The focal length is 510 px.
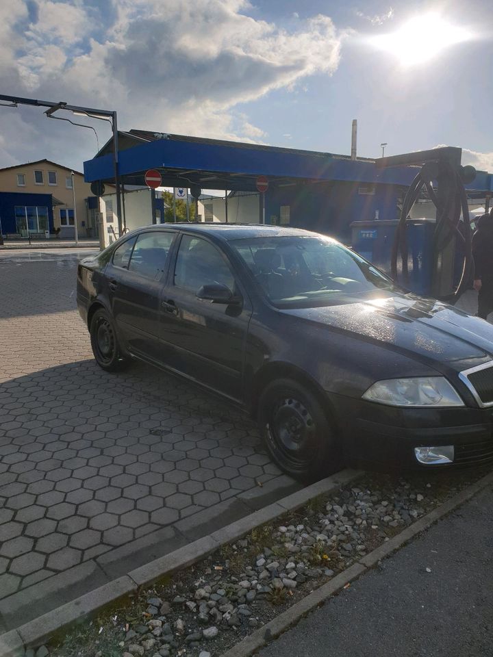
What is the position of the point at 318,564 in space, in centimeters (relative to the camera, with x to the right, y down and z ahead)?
(37, 121, 260)

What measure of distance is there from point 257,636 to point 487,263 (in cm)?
640

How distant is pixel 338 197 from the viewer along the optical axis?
25.7 metres

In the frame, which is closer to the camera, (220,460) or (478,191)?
(220,460)

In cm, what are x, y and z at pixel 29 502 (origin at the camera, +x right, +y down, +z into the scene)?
(-135, 109, 317)

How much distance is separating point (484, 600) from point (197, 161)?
1582cm

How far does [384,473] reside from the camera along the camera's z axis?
10.9 ft

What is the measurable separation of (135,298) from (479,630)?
3730 millimetres

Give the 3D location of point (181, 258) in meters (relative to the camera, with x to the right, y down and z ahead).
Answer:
(-0.57, -0.61, 4.45)

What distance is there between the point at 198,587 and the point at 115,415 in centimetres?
238

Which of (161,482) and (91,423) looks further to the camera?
(91,423)

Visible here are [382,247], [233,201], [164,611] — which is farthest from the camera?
[233,201]

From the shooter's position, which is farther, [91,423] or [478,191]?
[478,191]

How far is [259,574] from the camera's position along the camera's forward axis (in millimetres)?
2523

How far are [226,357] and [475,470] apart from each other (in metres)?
1.92

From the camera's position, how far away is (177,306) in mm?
4273

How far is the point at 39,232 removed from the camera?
53938 mm

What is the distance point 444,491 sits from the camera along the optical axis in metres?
3.33

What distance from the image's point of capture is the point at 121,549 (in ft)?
9.04

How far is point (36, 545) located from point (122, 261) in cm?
317

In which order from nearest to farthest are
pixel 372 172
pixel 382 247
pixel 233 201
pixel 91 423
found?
pixel 91 423 < pixel 382 247 < pixel 372 172 < pixel 233 201

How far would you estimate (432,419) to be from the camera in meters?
2.88

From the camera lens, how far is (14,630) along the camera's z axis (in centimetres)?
208
